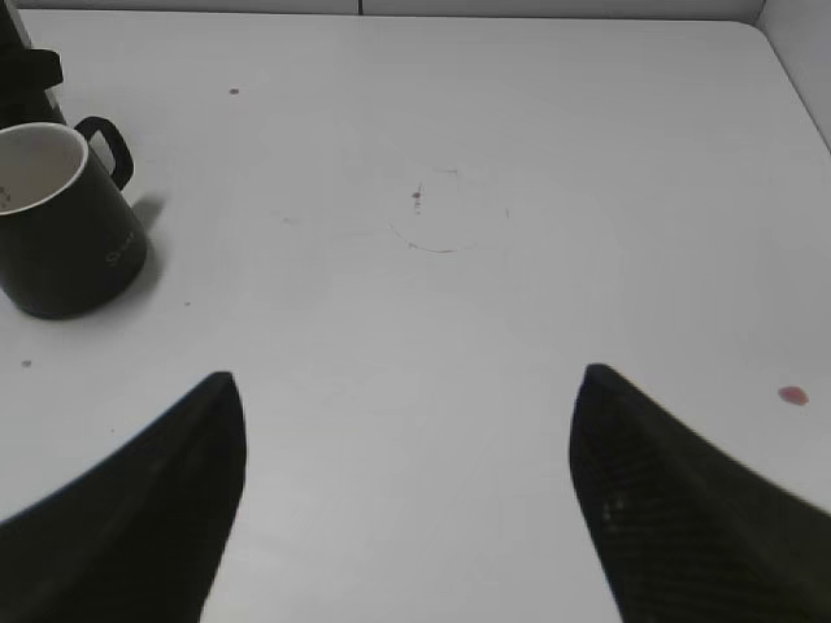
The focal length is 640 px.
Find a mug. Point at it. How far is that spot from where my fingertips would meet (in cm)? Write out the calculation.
Where the fingertips would meet: at (412, 421), depth ≈ 12.1 cm
Mug: at (65, 221), depth ≈ 35.0 cm
Forward = object depth − fingertip depth = 35.0 − 12.1 = 22.9 cm
Right of the fingertips ≈ -19.1 cm
Down from the fingertips ≈ -6.2 cm
Total distance = √(forward² + right² + down²) = √(22.9² + (-19.1)² + (-6.2)²) = 30.5 cm
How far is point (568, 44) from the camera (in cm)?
59.0
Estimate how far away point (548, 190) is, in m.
0.470
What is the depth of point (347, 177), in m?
0.482
